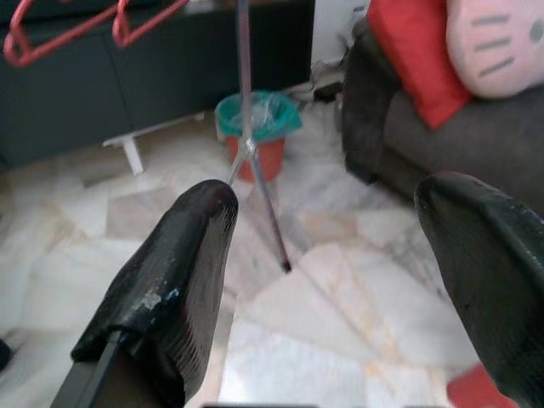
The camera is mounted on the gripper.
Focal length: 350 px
From this vantage point, how far off is the spot at pixel (286,245)?
a: 557 mm
b: 1863 mm
c: 304 mm
d: 1018 mm
d

Which is the more faraway one, the spot at pixel (283,245) or the spot at pixel (426,206)?
a: the spot at pixel (283,245)
b: the spot at pixel (426,206)
a

3000 mm: is the spot at pixel (138,179) farther than that from the camera?
a: No
b: Yes
a

Okay, the spot at pixel (310,302) versus the spot at pixel (134,103): which one's closer to the camera?
a: the spot at pixel (134,103)
b: the spot at pixel (310,302)
b

What is the distance between the camera and the spot at pixel (440,39)?
a: 795 mm
b: 1312 mm
c: 292 mm
d: 482 mm
a

